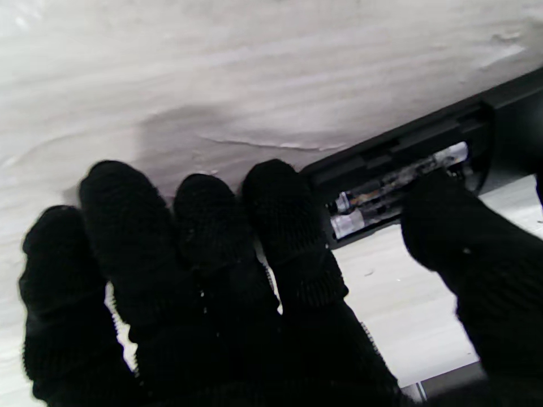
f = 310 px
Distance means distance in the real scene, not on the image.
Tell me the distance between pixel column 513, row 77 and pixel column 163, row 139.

Roughly 4.0 inches

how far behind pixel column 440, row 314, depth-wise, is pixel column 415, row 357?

Roughly 2.4 inches

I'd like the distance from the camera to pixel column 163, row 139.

Roughly 3.0 inches

